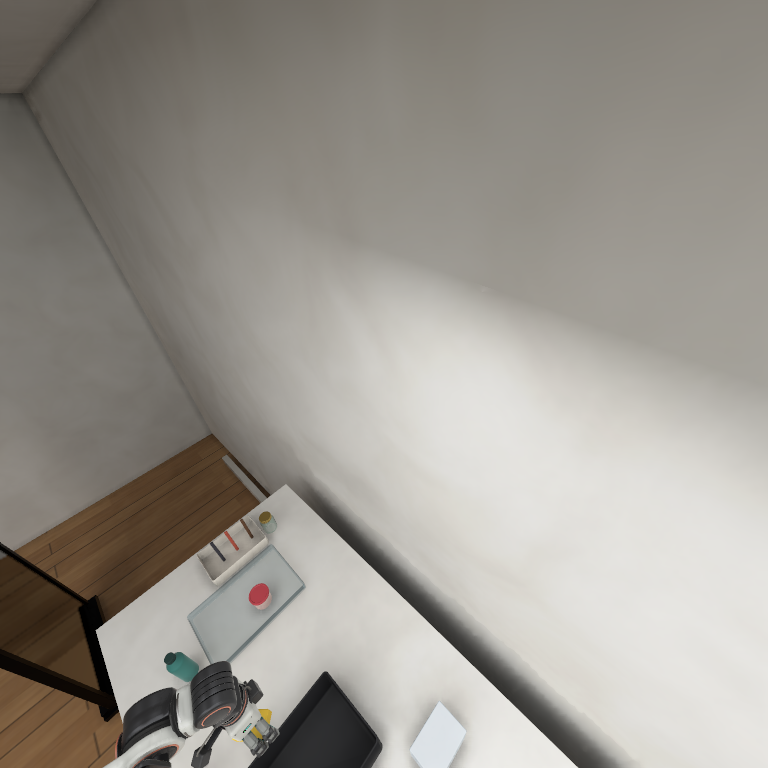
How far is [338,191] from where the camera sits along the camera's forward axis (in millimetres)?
615

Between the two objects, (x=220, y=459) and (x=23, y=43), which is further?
(x=220, y=459)

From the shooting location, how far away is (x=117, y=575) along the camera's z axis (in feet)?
8.112

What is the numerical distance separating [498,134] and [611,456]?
45.2 centimetres

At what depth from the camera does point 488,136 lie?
403 mm

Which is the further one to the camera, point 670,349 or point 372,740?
point 372,740

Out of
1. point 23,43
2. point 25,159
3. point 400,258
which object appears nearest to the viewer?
point 400,258

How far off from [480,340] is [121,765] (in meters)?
0.892

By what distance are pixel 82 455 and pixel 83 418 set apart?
0.334 m

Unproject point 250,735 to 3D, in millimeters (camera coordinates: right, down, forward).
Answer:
(-276, 726, 710)

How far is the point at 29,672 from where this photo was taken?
1.469m

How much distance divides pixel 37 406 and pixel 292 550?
2.418 m

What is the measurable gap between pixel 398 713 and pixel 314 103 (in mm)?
1514

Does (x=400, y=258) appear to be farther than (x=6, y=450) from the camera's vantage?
No

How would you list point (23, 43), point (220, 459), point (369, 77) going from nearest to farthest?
point (369, 77) → point (23, 43) → point (220, 459)

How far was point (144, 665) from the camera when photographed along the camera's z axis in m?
1.172

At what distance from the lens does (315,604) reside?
1274 millimetres

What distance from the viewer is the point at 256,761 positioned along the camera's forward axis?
2.906 feet

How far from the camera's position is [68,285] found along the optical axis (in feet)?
7.754

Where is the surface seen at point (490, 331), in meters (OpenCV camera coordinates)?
(0.167, -0.082, 0.537)

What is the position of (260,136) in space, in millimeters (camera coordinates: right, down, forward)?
(-247, -496, 688)

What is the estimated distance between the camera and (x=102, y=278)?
248.1 cm

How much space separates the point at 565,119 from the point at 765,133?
0.513 feet
